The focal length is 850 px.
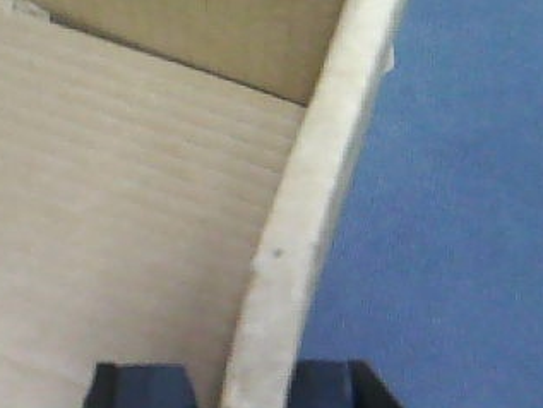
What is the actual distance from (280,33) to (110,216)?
0.088m

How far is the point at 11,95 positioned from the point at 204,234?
0.092 metres

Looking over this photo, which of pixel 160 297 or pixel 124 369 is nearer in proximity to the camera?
pixel 124 369

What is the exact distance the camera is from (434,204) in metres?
0.513

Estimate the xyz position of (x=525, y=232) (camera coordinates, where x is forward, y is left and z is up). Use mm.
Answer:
(519, -151, -17)

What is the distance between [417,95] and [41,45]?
290 mm

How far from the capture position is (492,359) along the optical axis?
1.563 feet

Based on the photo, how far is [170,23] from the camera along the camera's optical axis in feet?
1.004

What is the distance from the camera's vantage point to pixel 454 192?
522 millimetres

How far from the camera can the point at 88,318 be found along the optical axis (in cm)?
28.3

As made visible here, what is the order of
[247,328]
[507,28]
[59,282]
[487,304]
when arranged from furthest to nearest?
1. [507,28]
2. [487,304]
3. [59,282]
4. [247,328]

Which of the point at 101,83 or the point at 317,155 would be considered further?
the point at 101,83

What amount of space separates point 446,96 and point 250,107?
0.854 feet

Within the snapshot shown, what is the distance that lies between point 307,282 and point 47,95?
0.244 m

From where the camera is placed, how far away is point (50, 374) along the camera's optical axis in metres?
0.275

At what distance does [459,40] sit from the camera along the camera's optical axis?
591 mm

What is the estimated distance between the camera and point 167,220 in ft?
0.990

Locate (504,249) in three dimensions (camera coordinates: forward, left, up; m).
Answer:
(0.512, -0.137, -0.027)

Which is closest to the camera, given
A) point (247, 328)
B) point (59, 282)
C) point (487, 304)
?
point (247, 328)

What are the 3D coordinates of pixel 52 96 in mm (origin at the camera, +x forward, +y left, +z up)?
(316, 83, 41)

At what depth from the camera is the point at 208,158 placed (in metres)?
0.315

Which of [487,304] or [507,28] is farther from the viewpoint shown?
[507,28]

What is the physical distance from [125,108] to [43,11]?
0.053 meters
